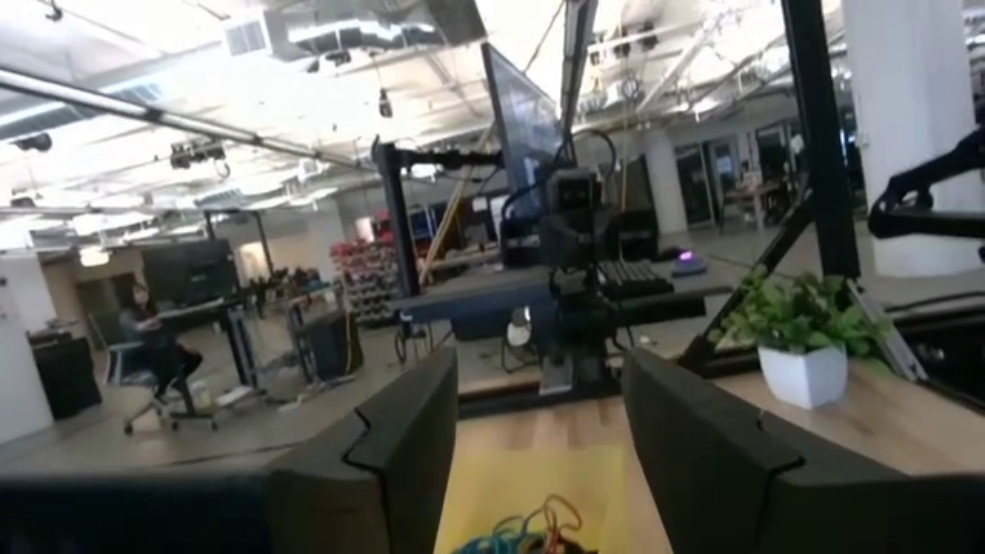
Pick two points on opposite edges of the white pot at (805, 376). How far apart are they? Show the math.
Real span: about 5.9 cm
Edges: (803, 354), (803, 407)
Apparent span = 407 - 354 = 53 px
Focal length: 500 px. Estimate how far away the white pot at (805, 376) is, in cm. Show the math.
Depth = focal length * real span / apparent span = 500 * 5.9 / 53 = 55.7 cm
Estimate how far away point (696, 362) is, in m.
0.690
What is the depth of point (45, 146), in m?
4.065
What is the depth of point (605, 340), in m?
0.736
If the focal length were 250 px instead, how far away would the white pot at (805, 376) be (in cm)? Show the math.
Depth = focal length * real span / apparent span = 250 * 5.9 / 53 = 27.8 cm
